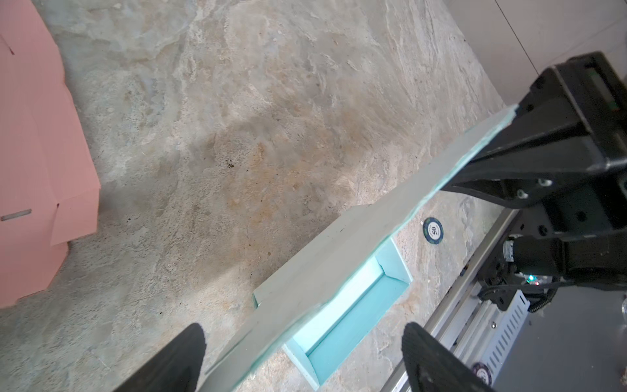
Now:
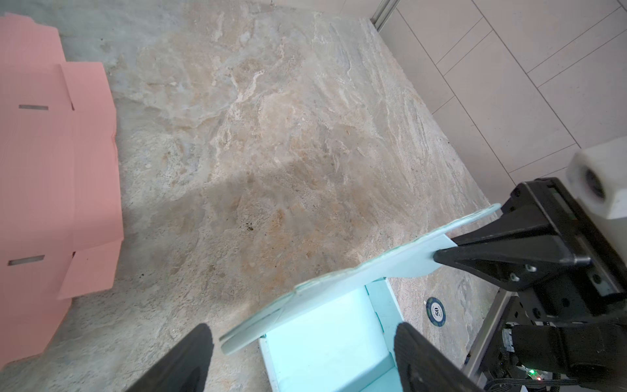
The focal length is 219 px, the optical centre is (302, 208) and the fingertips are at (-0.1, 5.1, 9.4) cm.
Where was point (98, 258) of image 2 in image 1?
[80, 207]
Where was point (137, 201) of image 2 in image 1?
[107, 148]
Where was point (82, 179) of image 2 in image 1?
[45, 131]
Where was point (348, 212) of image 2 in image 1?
[338, 137]
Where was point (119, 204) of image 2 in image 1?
[88, 154]
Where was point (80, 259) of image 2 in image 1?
[64, 210]
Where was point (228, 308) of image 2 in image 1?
[217, 242]
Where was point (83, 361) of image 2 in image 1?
[93, 294]
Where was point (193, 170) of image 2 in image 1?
[160, 109]
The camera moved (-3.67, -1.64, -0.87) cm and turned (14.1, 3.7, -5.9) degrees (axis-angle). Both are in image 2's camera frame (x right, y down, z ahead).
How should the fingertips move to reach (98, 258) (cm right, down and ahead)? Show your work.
In image 1: (80, 207)
Lens distortion: small
Corrected for the turn = (80, 207) rotated by (-14.1, -3.7, 5.9) degrees = (44, 238)
Shift in x = 44 - 98 = -54 px
Pixels from centre = 44 - 302 = -258 px
Depth = (focal length · move right - pixels from centre · move ahead) / shift = (219 · (-3.67) - (-258) · (-0.87)) / (-54) = (-803.73 - 224.46) / (-54) = -1028.19 / (-54) = 19.0 cm
Right of the camera ≈ -17.7 cm
Down from the camera ≈ 4.1 cm
From the fingertips = (right, down, depth) - fingertips = (-17.7, 4.1, 19.0) - (-0.1, 5.1, 9.4) = (-17.6, -1.0, 9.6) cm
Is that point where the fingertips would close? no
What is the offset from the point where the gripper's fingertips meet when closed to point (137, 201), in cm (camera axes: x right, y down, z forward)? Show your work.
In image 1: (107, 148)
Lens distortion: small
Corrected for the turn = (107, 148) rotated by (-14.1, -3.7, 5.9) degrees = (95, 181)
Shift in x = 95 - 137 = -42 px
Pixels from centre = 95 - 302 = -207 px
Depth = (focal length · move right - pixels from centre · move ahead) / shift = (219 · (-3.67) - (-207) · (-0.87)) / (-42) = (-803.73 - 180.09) / (-42) = -983.82 / (-42) = 23.4 cm
Right of the camera = (x - centre x) · depth / focal length = (137 - 302) · 23.4 / 219 = -17.6 cm
Down from the camera = (y - centre y) · depth / focal length = (201 - 208) · 23.4 / 219 = -0.7 cm
From the fingertips = (right, down, depth) - fingertips = (-17.6, -0.7, 23.4) - (-0.1, 5.1, 9.4) = (-17.5, -5.8, 14.0) cm
Is that point where the fingertips would close? no
